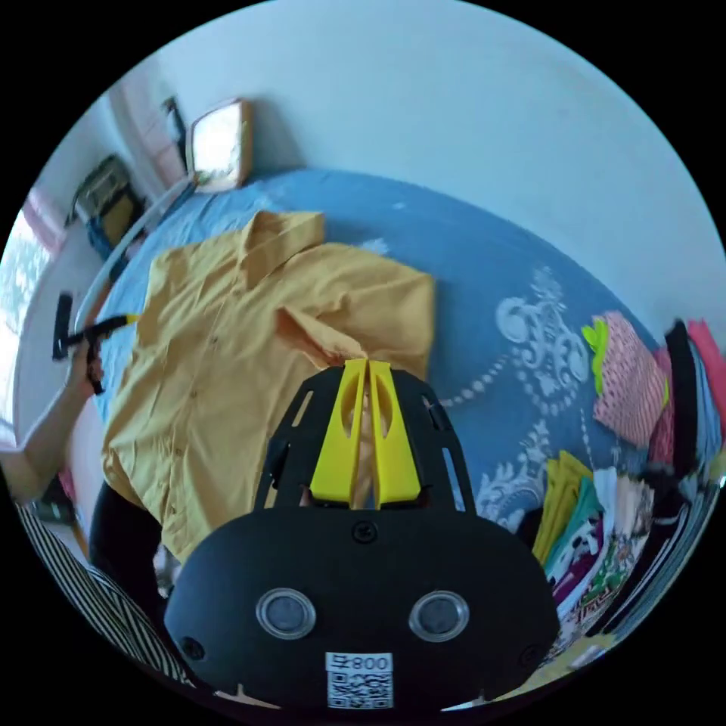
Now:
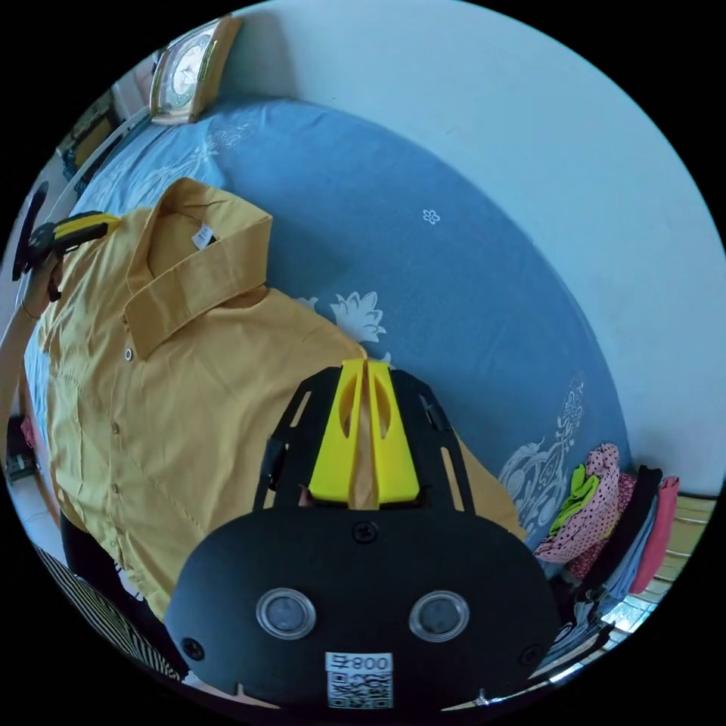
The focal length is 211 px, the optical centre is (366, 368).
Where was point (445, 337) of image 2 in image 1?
[420, 245]
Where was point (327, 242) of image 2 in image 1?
[349, 224]
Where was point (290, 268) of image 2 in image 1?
[334, 236]
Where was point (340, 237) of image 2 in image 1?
[355, 221]
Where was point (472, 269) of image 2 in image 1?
[425, 219]
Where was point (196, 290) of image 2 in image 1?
[289, 244]
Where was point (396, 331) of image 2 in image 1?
[393, 247]
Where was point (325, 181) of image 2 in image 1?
[339, 203]
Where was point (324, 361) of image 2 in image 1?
[360, 262]
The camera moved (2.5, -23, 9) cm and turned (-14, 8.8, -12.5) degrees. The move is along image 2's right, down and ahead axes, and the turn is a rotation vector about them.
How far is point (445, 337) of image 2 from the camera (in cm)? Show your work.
Match in image 1: (420, 245)
Lens distortion: too large to triangulate
Estimated depth ≈ 18.3 cm
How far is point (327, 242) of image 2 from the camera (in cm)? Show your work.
Match in image 1: (349, 224)
Lens distortion: too large to triangulate
Estimated depth ≈ 16.9 cm
